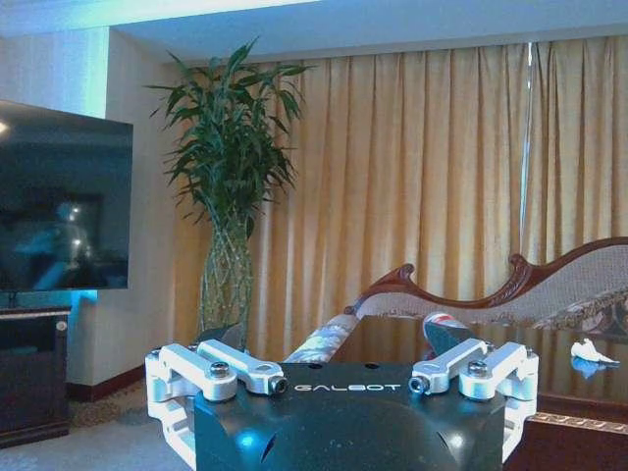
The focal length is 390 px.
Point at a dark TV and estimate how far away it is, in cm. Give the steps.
Location: (64, 161)
Edge pixels: (66, 113), (66, 288)
Apparent size = 288 - 113 = 175 px
Real size ≈ 92.6 cm
Depth = focal length · real size / apparent size = 390 · 92.6 / 175 = 206.4 cm
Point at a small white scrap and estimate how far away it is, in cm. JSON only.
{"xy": [585, 350], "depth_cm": 67.4}
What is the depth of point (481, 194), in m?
2.536
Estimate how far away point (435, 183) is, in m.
2.606
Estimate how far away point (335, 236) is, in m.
2.761
